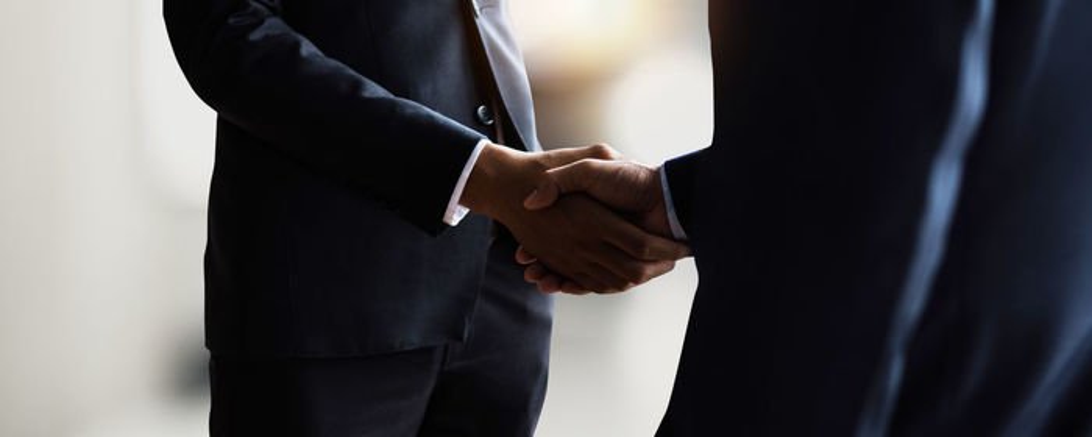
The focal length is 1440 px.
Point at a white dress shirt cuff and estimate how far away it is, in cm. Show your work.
Position in the image: (457, 194)
Edge pixels: (448, 225), (482, 139)
Size in the image = √((482 - 448)² + (225 - 139)²) = 92 px
Real size ≈ 9.5 cm
Distance from the camera = focal length × real size / size in the image = 1440 × 9.5 / 92 = 148.7 cm
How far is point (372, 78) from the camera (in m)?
1.491
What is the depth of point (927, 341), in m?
1.065
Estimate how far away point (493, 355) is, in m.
1.585
